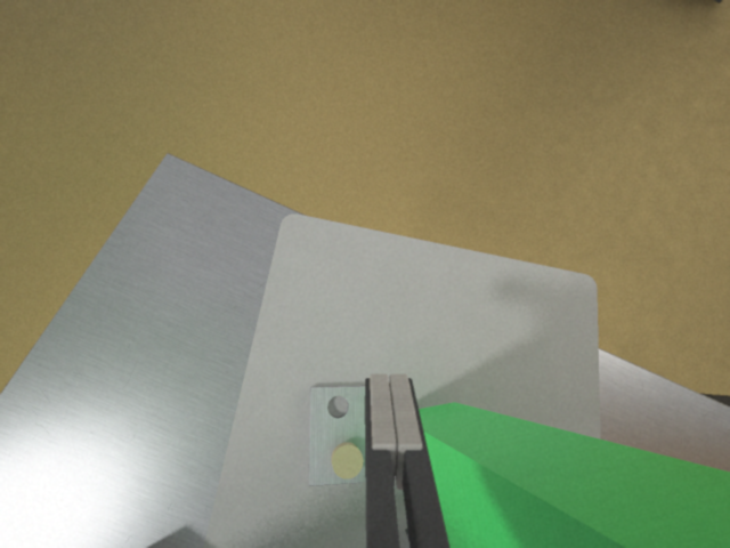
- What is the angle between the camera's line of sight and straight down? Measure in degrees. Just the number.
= 17
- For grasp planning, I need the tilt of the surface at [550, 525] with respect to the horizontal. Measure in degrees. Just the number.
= 90
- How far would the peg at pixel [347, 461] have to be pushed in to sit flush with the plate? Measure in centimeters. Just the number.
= 1
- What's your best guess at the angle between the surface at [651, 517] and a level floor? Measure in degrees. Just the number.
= 90
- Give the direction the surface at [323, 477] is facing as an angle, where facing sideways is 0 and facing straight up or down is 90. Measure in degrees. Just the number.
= 90
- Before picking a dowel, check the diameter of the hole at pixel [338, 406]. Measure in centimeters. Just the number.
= 2
